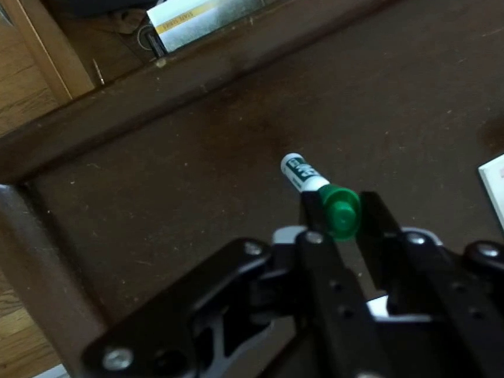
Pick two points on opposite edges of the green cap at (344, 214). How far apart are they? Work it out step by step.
Actual size: about 2.1 cm
Opposite edges: (336, 185), (351, 238)
Apparent size = sqrt((351 - 336)^2 + (238 - 185)^2) = 55 px
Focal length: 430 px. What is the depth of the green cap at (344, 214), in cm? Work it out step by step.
Distance = focal length * actual size / apparent size = 430 * 2.1 / 55 = 16.4 cm
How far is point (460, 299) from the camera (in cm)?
9.3
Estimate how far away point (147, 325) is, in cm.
9.0
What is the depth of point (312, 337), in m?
0.09
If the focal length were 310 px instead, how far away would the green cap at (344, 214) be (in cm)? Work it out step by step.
Distance = focal length * actual size / apparent size = 310 * 2.1 / 55 = 11.8 cm
